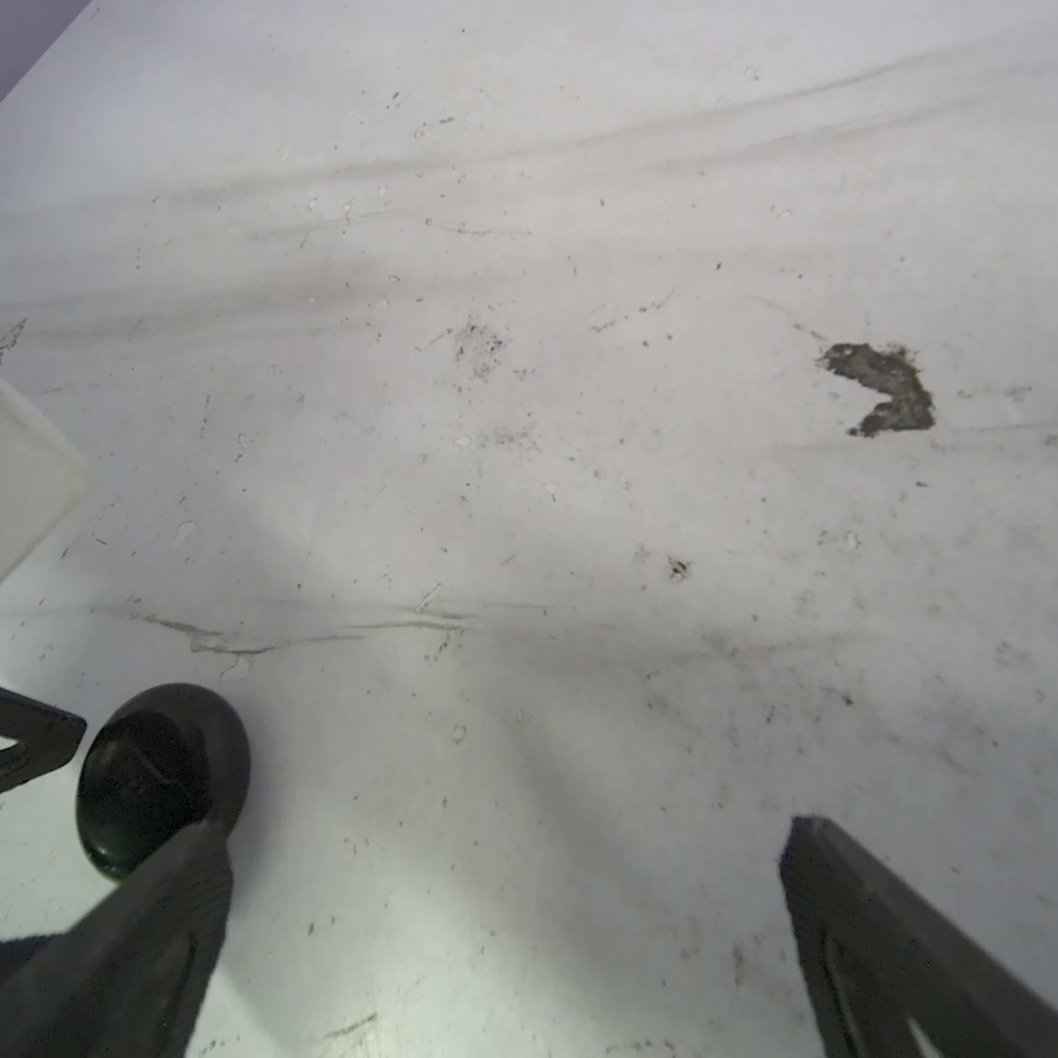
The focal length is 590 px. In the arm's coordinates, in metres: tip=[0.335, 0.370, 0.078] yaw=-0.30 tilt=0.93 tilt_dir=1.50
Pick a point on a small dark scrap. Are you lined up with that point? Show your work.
Small dark scrap: at (912, 401)
Where the gripper would land, going straight down: (568, 842)
Gap right in the picture ≈ 0.097 m
Gap up in the picture ≈ 0.101 m
Picture right, in the arm's axes = (cos(yaw), sin(yaw)) = (cos(-0.30), sin(-0.30)) = (0.955, -0.296)
Picture up, in the arm's axes = (-sin(yaw), cos(yaw)) = (0.296, 0.955)
Move = gap right × picture right + gap up × picture up = 0.097 × (0.955, -0.296) + 0.101 × (0.296, 0.955) = (0.123, 0.068) m
New position = tip + move = (0.335, 0.370) + (0.123, 0.068) = (0.458, 0.438) m
Length of the move = √(0.123² + 0.068²) = 0.141 m
Lined up (within 0.02 m)? 0.141 ≥ 0.02, so no
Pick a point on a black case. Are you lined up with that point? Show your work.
Black case: at (160, 787)
Where the gripper would land, going straight down: (568, 842)
Gap right in the picture ≈ -0.106 m
Gap up in the picture ≈ 0.010 m
Picture right, in the arm's axes = (cos(yaw), sin(yaw)) = (cos(-0.30), sin(-0.30)) = (0.955, -0.296)
Picture up, in the arm's axes = (-sin(yaw), cos(yaw)) = (0.296, 0.955)
Move = gap right × picture right + gap up × picture up = -0.106 × (0.955, -0.296) + 0.010 × (0.296, 0.955) = (-0.098, 0.041) m
New position = tip + move = (0.335, 0.370) + (-0.098, 0.041) = (0.237, 0.411) m
Length of the move = √((-0.098)² + 0.041²) = 0.106 m
Lined up (within 0.02 m)? 0.106 ≥ 0.02, so no
